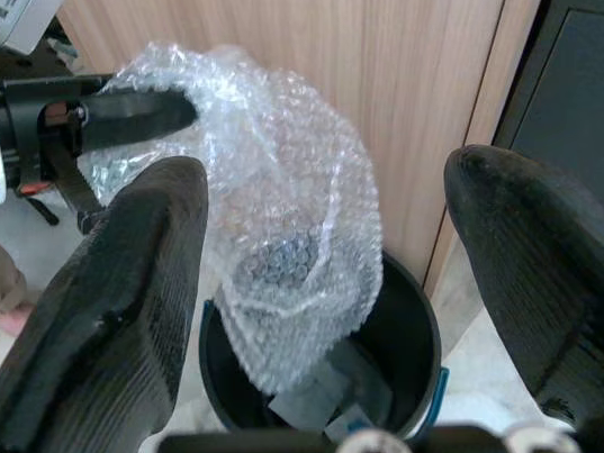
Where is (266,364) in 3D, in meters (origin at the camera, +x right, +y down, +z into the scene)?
(-0.032, 0.120, 0.402)

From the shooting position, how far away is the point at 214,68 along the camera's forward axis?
220 mm

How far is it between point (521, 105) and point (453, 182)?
48.9cm

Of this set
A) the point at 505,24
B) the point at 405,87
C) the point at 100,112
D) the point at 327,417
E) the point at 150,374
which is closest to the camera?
the point at 150,374

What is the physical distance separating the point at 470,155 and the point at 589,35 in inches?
18.47

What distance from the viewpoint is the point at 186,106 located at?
216 millimetres

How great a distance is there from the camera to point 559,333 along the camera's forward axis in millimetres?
66

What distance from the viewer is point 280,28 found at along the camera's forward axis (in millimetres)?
427

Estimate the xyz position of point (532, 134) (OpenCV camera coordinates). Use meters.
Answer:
(0.282, -0.113, 0.559)

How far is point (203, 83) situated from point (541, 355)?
19.0 centimetres

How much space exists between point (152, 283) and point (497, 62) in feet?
1.188

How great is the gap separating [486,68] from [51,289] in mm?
374

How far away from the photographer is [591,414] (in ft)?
0.213

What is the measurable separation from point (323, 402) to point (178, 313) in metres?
0.776

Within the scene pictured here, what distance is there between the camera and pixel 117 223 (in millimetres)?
66

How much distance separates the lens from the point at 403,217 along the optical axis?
565mm

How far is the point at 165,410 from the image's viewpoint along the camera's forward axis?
7.3cm

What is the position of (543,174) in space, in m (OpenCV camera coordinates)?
(0.039, -0.008, 0.075)

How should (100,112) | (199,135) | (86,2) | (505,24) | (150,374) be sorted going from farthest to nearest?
1. (86,2)
2. (505,24)
3. (199,135)
4. (100,112)
5. (150,374)

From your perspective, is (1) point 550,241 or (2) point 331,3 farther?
(2) point 331,3

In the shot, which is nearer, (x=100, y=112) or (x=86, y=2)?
(x=100, y=112)

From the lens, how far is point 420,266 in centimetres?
63.5
